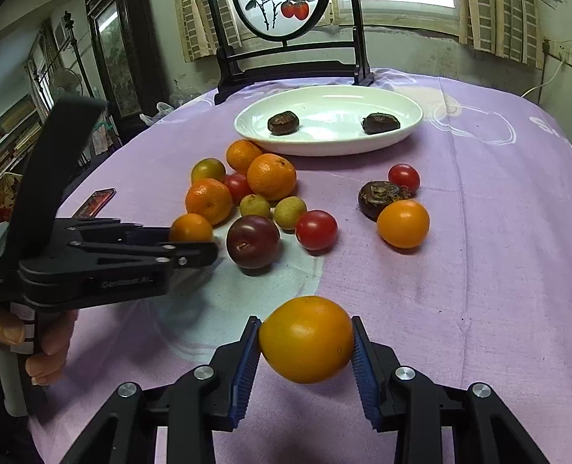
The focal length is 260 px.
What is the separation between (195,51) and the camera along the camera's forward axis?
3.234 ft

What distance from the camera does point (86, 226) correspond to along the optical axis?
0.495 ft

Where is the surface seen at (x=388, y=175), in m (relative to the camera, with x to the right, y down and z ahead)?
(0.094, -0.054, 0.228)

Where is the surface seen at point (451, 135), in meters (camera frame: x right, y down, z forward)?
(0.216, -0.135, 0.285)

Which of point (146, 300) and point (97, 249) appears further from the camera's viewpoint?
point (146, 300)

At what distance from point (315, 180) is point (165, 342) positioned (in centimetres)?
20.0

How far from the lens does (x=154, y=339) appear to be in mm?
165

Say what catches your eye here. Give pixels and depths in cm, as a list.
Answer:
- yellow-orange tomato [306, 340]: 8.9 cm

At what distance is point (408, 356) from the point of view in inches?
4.92

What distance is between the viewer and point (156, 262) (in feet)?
0.397

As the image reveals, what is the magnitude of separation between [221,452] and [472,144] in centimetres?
39.6

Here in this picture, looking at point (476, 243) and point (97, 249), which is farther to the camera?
point (476, 243)

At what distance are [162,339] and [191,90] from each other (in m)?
1.642

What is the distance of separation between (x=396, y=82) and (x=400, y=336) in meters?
0.542

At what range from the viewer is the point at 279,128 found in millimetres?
326

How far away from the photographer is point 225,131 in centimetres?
41.1

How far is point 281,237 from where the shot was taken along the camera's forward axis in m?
0.214

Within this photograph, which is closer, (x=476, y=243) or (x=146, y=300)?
(x=476, y=243)
